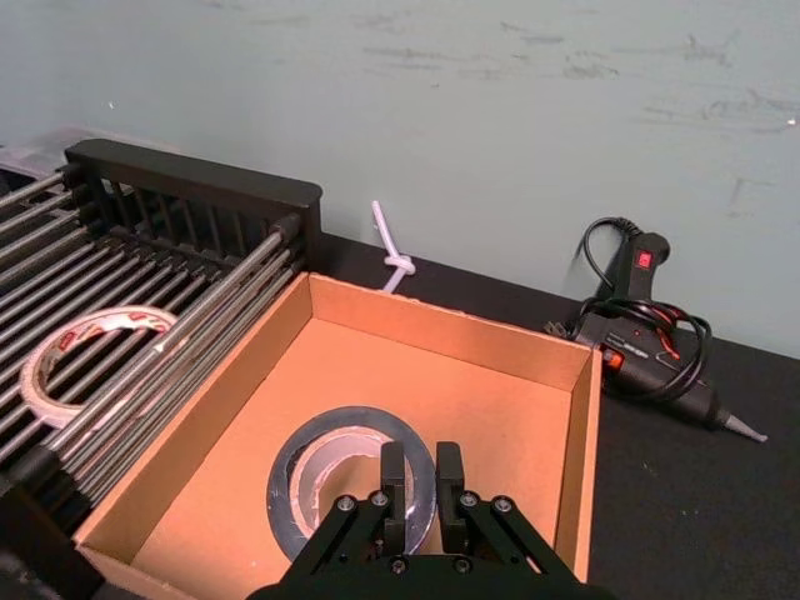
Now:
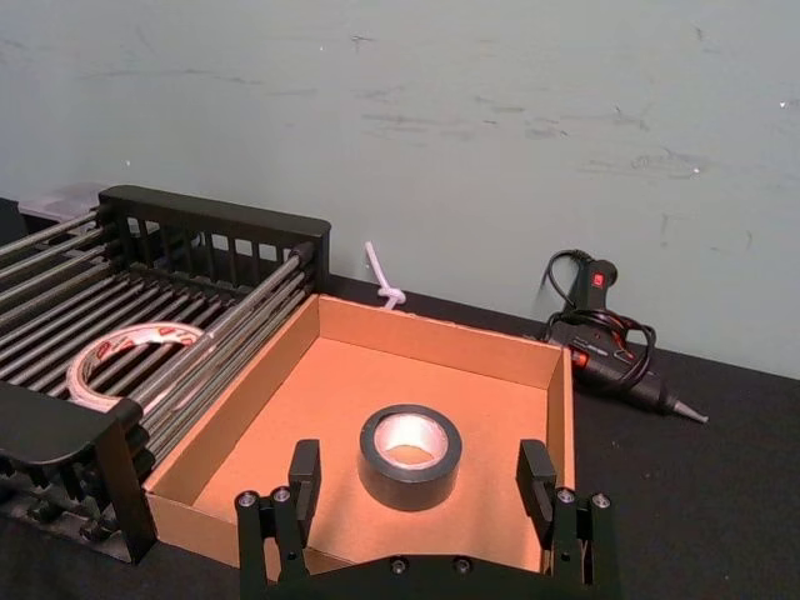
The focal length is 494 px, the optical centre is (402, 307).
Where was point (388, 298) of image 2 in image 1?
[395, 268]
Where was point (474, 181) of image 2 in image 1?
[498, 132]
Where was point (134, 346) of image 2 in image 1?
[104, 333]
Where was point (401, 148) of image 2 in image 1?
[410, 90]
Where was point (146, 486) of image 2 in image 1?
[78, 538]
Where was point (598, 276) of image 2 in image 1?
[644, 255]
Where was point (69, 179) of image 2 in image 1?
[54, 123]
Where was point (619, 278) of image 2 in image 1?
[671, 254]
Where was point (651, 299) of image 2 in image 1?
[709, 279]
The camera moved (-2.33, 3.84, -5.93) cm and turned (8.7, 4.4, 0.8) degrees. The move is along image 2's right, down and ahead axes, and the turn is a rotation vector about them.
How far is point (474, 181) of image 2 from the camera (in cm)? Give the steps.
Match in image 1: (498, 132)
Lens distortion: small
Without the rotation = (498, 132) rotated by (-8.7, -4.4, -0.8) degrees = (454, 213)
Parallax in y = 213 - 181 = 32 px
Pixels from centre = 213 - 307 = -94 px
Depth = (focal length · move down - pixels from centre · move ahead) / parallax = (494 · 3.84 - (-94) · (-5.93)) / 32 = (1896.96 - 557.42) / 32 = 1339.54 / 32 = 41.9 cm
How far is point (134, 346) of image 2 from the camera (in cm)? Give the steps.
Match in image 1: (104, 333)
Lens distortion: small
Without the rotation = (104, 333) rotated by (-8.7, -4.4, -0.8) degrees = (43, 418)
Parallax in x = 43 - 134 = -91 px
Pixels from centre = 43 - 402 = -359 px
Depth = (focal length · move right - pixels from centre · move ahead) / parallax = (494 · (-2.33) - (-359) · (-5.93)) / (-91) = (-1151.02 - 2128.87) / (-91) = -3279.89 / (-91) = 36.0 cm
